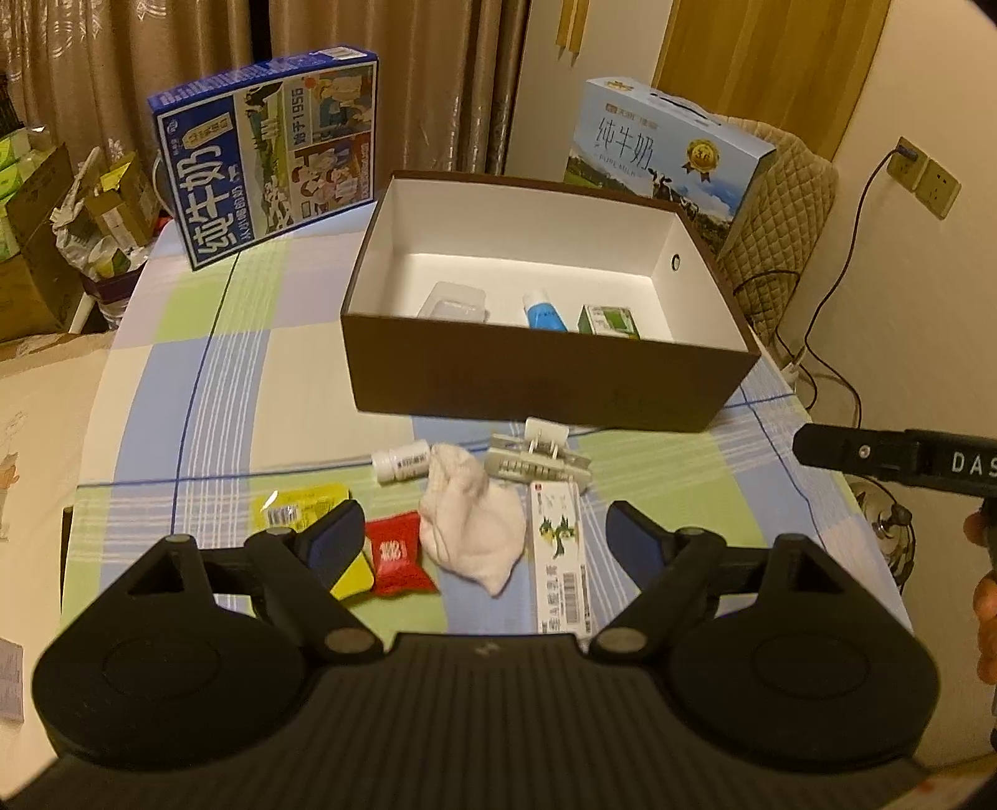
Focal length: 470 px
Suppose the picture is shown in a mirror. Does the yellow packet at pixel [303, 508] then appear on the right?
yes
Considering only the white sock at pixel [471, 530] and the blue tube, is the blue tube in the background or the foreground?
the background
